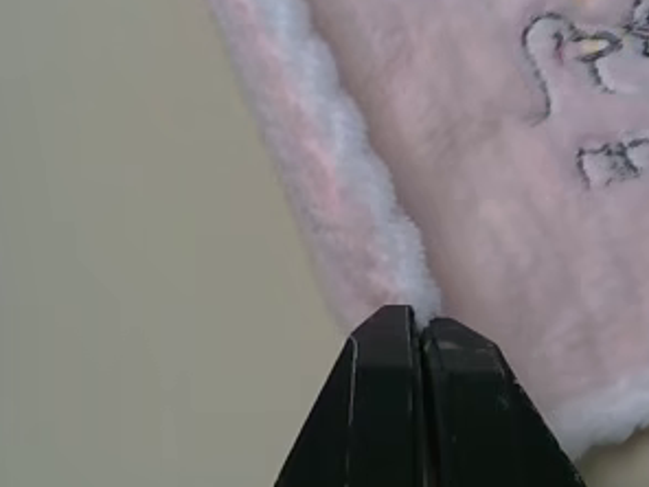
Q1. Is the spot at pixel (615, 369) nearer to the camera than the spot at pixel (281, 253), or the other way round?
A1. The spot at pixel (615, 369).

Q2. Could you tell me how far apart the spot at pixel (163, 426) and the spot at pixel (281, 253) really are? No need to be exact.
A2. 44 mm.

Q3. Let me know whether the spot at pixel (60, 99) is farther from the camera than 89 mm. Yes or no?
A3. Yes.

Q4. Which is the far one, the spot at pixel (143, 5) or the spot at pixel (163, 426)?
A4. The spot at pixel (143, 5).

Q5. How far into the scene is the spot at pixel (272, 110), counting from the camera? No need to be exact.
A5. 170 mm.

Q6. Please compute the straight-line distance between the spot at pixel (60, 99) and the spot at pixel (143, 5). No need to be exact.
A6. 31 mm.

